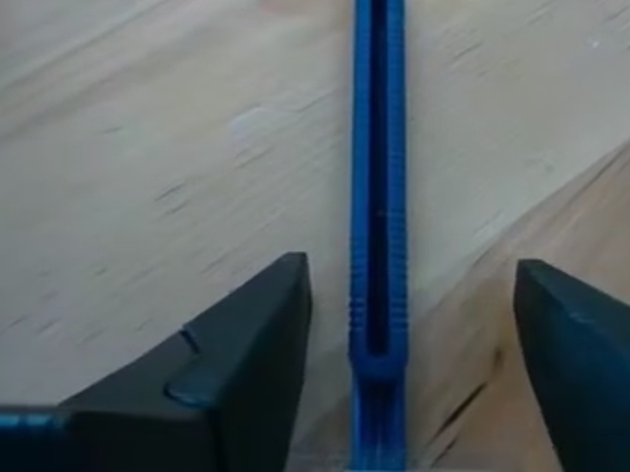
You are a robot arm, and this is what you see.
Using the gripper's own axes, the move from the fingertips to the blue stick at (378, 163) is 1 centimeter to the left, 2 centimeters up and 0 centimeters forward.
